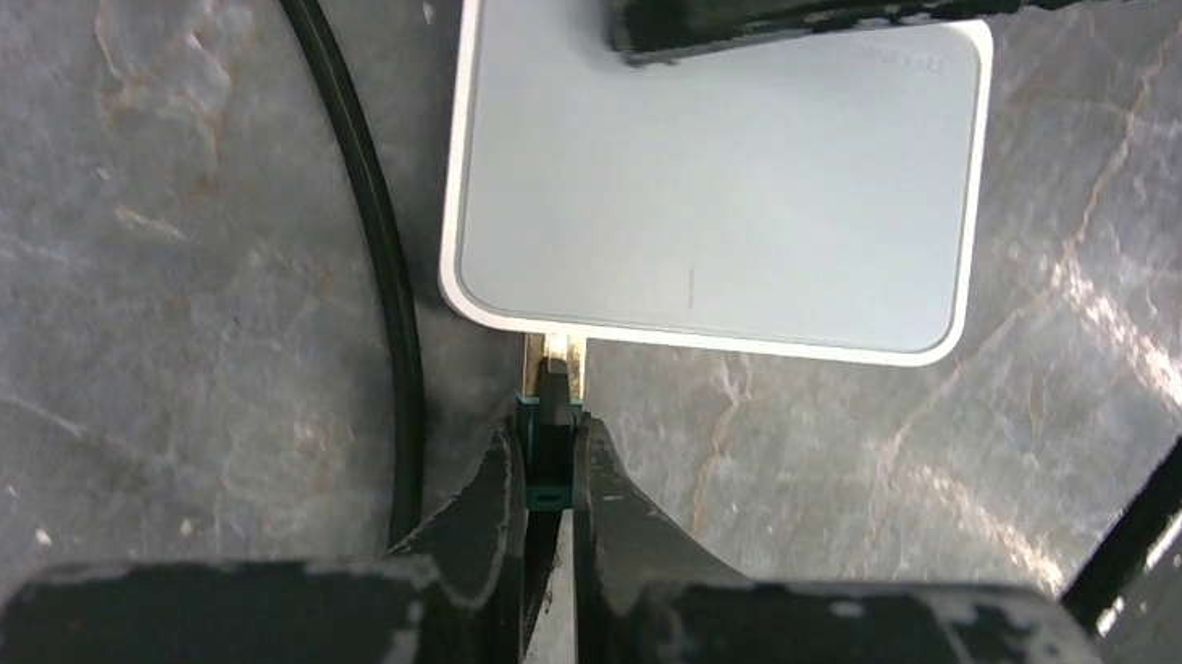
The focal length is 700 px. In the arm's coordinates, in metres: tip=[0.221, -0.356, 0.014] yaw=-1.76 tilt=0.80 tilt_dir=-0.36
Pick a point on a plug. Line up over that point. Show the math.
Plug: at (554, 412)
Going straight down, the gripper lands at: (550, 431)
Gap right in the image ≈ -0.003 m
Gap up in the image ≈ 0.010 m
Image right, in the arm's axes = (cos(yaw), sin(yaw)) = (cos(-1.76), sin(-1.76)) = (-0.188, -0.982)
Image up, in the arm's axes = (-sin(yaw), cos(yaw)) = (0.982, -0.188)
Move = gap right × image right + gap up × image up = -0.003 × (-0.188, -0.982) + 0.010 × (0.982, -0.188) = (0.010, 0.001) m
Target = tip + move = (0.221, -0.356) + (0.010, 0.001) = (0.231, -0.355) m
Length of the move = √(0.010² + 0.001²) = 0.010 m
Lined up before the move (within 0.02 m)? 0.010 < 0.02, so yes
